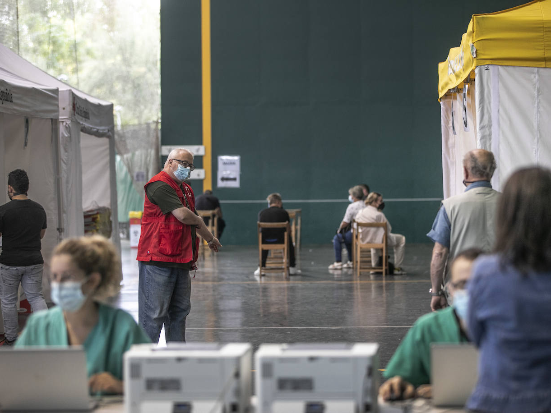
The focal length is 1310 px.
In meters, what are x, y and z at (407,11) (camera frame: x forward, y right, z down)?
(31.72, 3.20, -4.75)

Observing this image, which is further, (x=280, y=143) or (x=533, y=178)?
(x=280, y=143)

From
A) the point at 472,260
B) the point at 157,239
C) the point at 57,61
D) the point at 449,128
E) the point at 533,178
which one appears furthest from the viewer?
the point at 57,61

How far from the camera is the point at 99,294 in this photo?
472cm

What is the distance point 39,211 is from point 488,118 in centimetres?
418

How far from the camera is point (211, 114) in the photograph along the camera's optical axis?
32251mm

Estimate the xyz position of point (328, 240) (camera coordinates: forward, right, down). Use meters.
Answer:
(31.78, 1.30, 0.84)

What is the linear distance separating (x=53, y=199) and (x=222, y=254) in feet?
41.9

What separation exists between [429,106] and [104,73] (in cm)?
864

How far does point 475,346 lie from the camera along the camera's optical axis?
3626mm

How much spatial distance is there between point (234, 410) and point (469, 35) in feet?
18.7

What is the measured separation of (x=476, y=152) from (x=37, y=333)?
3.63m

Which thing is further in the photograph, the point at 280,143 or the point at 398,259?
the point at 280,143

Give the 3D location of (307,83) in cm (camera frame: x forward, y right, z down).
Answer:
(3206, 80, -302)

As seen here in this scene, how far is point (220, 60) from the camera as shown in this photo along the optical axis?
32.2 meters

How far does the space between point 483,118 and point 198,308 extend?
689 centimetres

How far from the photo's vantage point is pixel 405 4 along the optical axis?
104 ft

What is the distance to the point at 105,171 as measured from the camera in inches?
780

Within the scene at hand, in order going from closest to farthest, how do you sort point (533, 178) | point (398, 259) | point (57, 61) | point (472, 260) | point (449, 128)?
point (533, 178) < point (472, 260) < point (449, 128) < point (398, 259) < point (57, 61)

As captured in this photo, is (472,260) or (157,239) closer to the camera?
(472,260)

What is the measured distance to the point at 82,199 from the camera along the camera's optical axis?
58.2 ft

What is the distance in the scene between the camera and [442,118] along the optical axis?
12342mm

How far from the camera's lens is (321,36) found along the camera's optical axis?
105 ft
